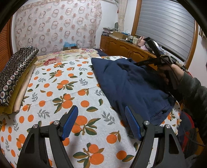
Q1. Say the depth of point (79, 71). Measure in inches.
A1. Around 11.1 in.

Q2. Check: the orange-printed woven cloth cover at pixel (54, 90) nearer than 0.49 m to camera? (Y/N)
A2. Y

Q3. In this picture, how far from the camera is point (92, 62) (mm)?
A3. 304 mm from the camera.

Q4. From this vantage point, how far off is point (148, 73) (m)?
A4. Close to 0.244 m.

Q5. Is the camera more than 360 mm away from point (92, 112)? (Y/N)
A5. N

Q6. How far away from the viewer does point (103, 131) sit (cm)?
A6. Roughly 14.3 cm.

